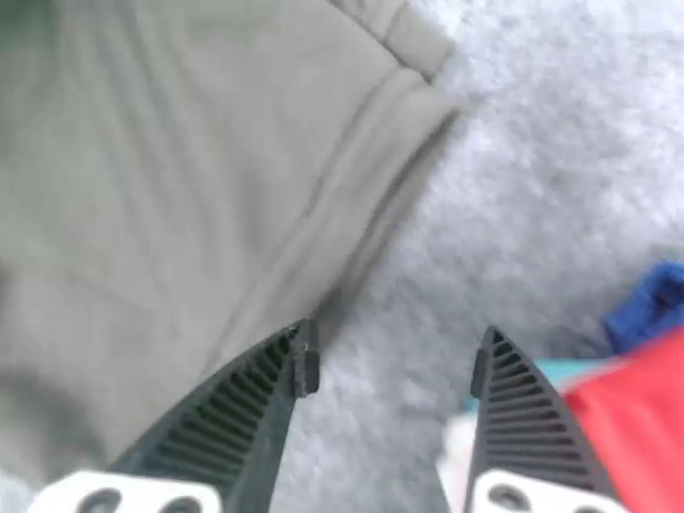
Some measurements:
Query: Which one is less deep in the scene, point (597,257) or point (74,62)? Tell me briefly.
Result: Between point (74,62) and point (597,257), the nearer to the camera turns out to be point (74,62).
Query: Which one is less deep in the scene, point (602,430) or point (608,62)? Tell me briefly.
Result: Between point (608,62) and point (602,430), the nearer to the camera turns out to be point (602,430).
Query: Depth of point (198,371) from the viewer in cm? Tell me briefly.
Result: Point (198,371) lies at roughly 16.2 cm from the camera.
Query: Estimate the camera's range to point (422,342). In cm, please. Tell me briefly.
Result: Point (422,342) has a depth from the camera of 17.4 cm.
